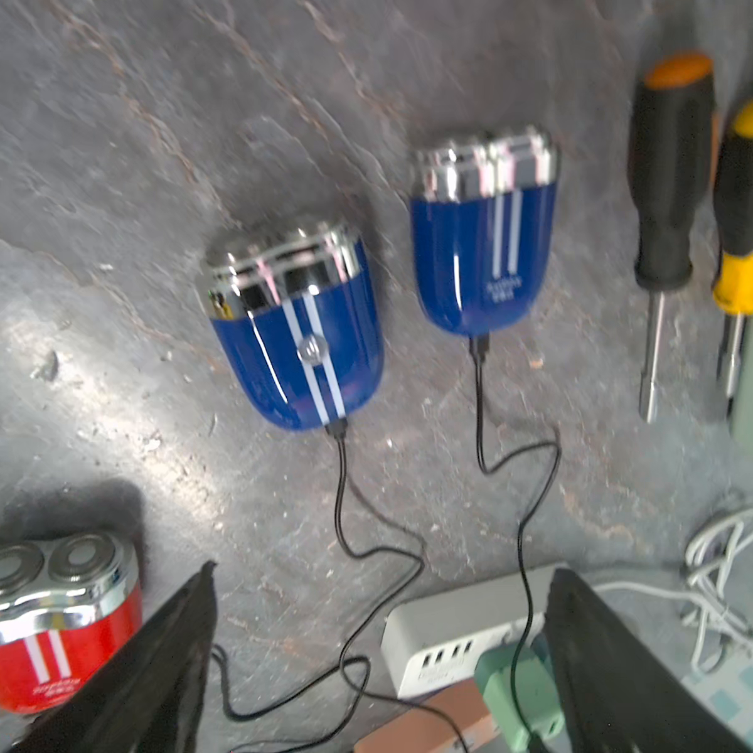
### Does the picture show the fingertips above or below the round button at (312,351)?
below

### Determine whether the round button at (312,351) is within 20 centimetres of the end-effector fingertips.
yes

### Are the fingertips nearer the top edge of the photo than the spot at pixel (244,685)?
yes

